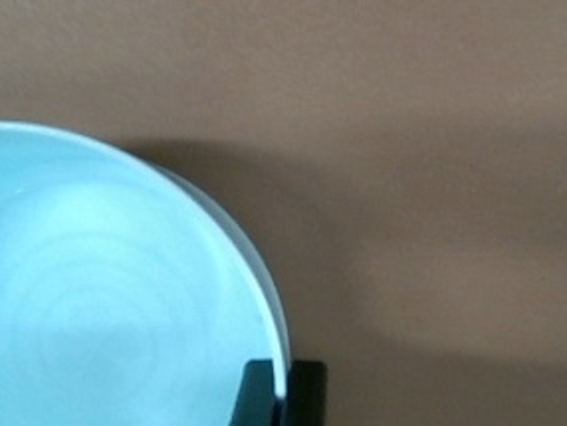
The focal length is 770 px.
please estimate depth for the spot at pixel (564, 199)
[centimetres]
The spot at pixel (564, 199) sits about 17.7 cm away.

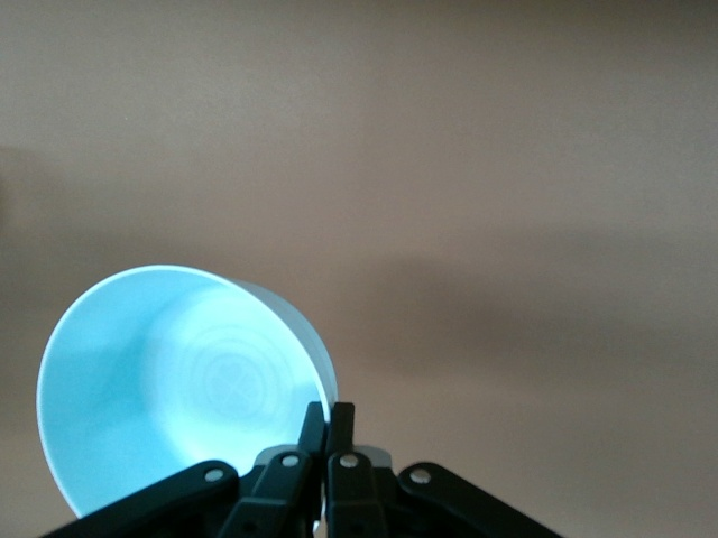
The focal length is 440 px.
please estimate depth for the spot at pixel (263, 80)
[centimetres]
The spot at pixel (263, 80) sits about 41.3 cm away.

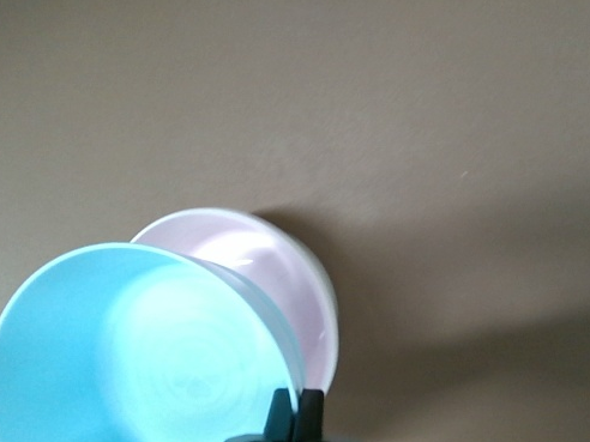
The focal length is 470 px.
please estimate depth for the spot at pixel (429, 50)
[centimetres]
The spot at pixel (429, 50) sits about 23.2 cm away.

